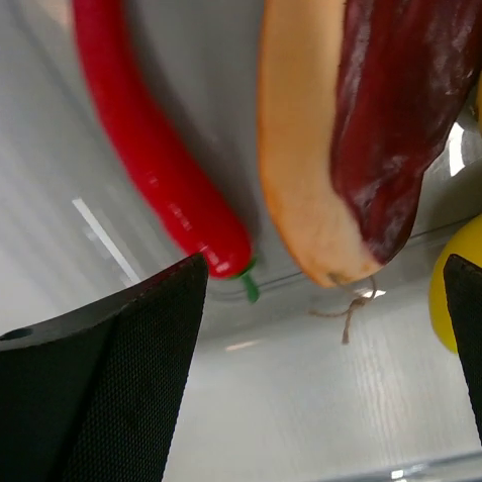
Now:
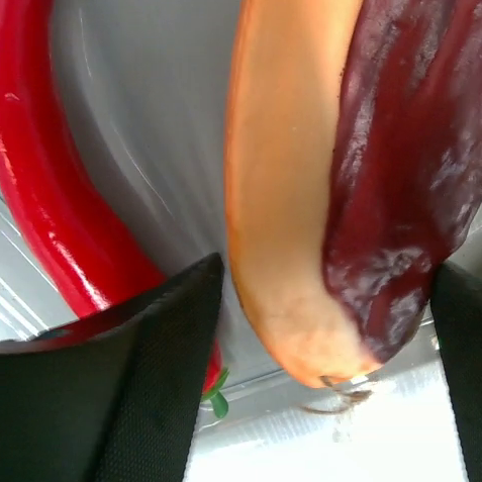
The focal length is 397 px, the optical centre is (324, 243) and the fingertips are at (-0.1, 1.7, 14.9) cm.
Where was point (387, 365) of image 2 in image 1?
[383, 270]
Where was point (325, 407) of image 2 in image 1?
[332, 313]
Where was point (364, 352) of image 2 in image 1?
[364, 251]
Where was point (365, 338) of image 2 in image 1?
[365, 238]
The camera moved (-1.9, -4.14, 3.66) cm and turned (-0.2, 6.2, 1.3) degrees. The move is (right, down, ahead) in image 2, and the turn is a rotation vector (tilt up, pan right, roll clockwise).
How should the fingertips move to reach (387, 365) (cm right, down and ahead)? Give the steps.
Match in image 1: (383, 270)
Lens distortion: small
With the camera's turn undone = (383, 270) rotated by (0.2, -6.2, -1.3) degrees = (340, 267)
Disparity in y = 267 − 365 = -98 px
Pixels from centre = 267 − 243 = 24 px
Depth = (focal length × move down − pixels from centre × move ahead) / disparity = (397 × (-4.14) − 24 × 3.66) / (-98) = (-1643.58 − 87.84) / (-98) = -1731.42 / (-98) = 17.7 cm
Right of the camera = (x − centre x) × depth / focal length = (387 − 324) × 17.7 / 397 = 2.8 cm
Down from the camera = (y − centre y) × depth / focal length = (365 − 243) × 17.7 / 397 = 5.4 cm
Offset = (right, down, depth) − fingertips = (2.8, 5.4, 17.7) − (-0.1, 1.7, 14.9) = (2.9, 3.7, 2.8) cm
Would the fingertips close on that exact spot? no
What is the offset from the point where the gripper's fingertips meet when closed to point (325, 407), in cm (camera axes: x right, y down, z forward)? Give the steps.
Match in image 1: (332, 313)
Lens distortion: small
With the camera's turn undone = (332, 313) rotated by (0.2, -6.2, -1.3) degrees = (291, 312)
Disparity in y = 312 − 407 = -95 px
Pixels from centre = 312 − 243 = 69 px
Depth = (focal length × move down − pixels from centre × move ahead) / disparity = (397 × (-4.14) − 69 × 3.66) / (-95) = (-1643.58 − 252.54) / (-95) = -1896.12 / (-95) = 20.0 cm
Right of the camera = (x − centre x) × depth / focal length = (325 − 324) × 20.0 / 397 = 0.1 cm
Down from the camera = (y − centre y) × depth / focal length = (407 − 243) × 20.0 / 397 = 8.3 cm
Offset = (right, down, depth) − fingertips = (0.1, 8.3, 20.0) − (-0.1, 1.7, 14.9) = (0.2, 6.6, 5.1) cm
Would the fingertips close on that exact spot? no
